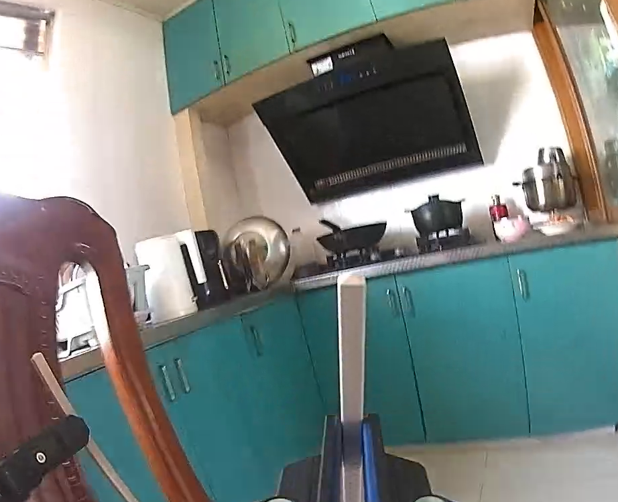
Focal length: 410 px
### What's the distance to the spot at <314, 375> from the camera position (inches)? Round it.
About 60 inches.

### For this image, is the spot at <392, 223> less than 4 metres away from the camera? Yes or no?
Yes

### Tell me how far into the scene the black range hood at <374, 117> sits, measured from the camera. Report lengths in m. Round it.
The depth is 1.65 metres.

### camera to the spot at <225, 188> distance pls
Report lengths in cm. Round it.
Depth: 197 centimetres.

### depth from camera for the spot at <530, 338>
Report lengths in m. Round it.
1.21 metres, roughly.

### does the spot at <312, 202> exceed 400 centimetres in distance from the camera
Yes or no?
No

